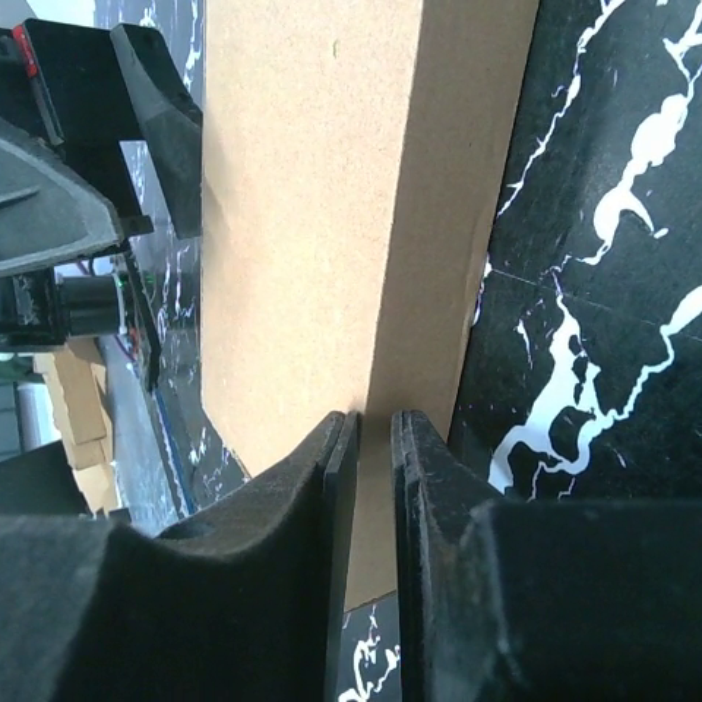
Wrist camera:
How far away along the pointing direction is the cardboard located at (357, 117) from the gripper fingertips?
Answer:
4.4 cm
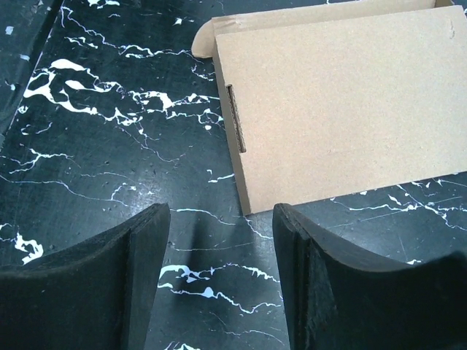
How far away along the pointing direction is the cardboard located at (339, 107) from the gripper fingertips?
Answer:
8.3 cm
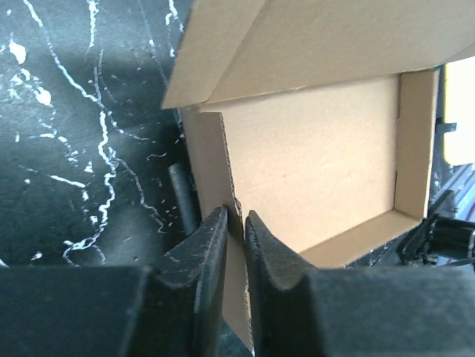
How far away along the pointing direction is the box located at (318, 149) from the gripper fingertips?
Answer:
8.2 cm
